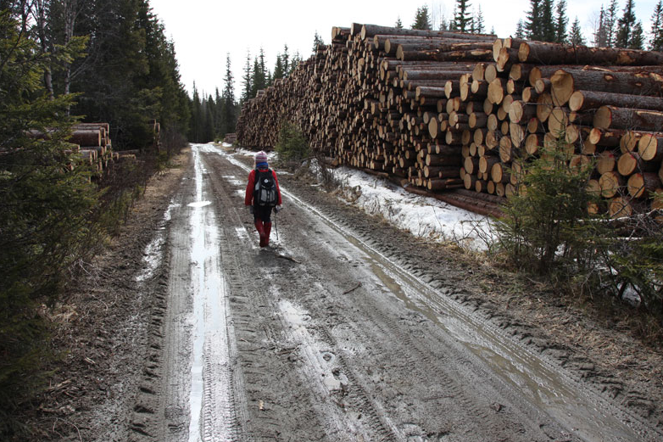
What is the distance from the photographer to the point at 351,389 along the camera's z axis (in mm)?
3245

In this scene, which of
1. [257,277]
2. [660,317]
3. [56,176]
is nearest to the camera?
[56,176]

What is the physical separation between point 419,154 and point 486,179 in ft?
6.53

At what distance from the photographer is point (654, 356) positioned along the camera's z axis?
3.58 metres

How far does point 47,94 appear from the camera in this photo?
323cm

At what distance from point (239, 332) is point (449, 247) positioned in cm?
400

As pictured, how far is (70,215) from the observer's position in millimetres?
3368

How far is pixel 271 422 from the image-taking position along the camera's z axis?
2883mm

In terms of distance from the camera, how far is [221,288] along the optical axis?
5121 mm

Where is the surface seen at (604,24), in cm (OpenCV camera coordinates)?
(4002, -2891, 5966)

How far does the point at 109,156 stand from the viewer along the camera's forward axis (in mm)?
10572

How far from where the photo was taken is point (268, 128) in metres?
28.6

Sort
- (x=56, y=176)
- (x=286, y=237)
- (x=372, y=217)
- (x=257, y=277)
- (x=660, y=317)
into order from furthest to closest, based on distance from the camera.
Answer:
1. (x=372, y=217)
2. (x=286, y=237)
3. (x=257, y=277)
4. (x=660, y=317)
5. (x=56, y=176)

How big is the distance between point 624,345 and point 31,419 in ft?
15.9

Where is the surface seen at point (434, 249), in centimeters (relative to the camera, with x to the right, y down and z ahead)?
(170, 48, 673)

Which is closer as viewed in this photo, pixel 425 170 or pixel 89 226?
pixel 89 226

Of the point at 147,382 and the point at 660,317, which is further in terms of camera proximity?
the point at 660,317

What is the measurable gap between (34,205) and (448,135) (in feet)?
24.8

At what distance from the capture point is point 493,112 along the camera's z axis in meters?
7.60

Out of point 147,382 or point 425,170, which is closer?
point 147,382

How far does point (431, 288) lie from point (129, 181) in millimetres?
7994

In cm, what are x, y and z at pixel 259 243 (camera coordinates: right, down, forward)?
(-124, 39, 699)

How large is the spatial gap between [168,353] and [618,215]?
5.22m
